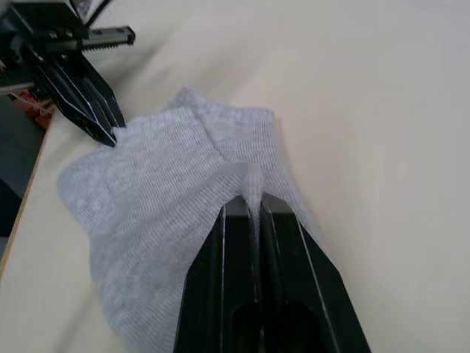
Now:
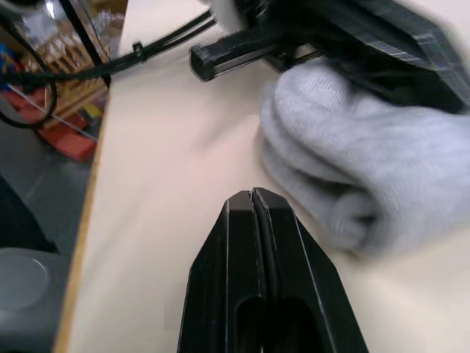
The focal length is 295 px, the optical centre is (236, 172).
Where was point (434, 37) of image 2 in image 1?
moved
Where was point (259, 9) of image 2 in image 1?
moved
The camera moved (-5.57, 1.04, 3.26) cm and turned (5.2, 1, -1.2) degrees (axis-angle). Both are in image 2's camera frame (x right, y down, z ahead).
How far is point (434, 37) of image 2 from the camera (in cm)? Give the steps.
Match in image 1: it moved, so can't triangulate
Depth by eye ≈ 8.9 cm
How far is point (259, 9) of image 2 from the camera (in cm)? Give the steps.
Match in image 1: it moved, so can't triangulate
Depth by eye ≈ 13.3 cm
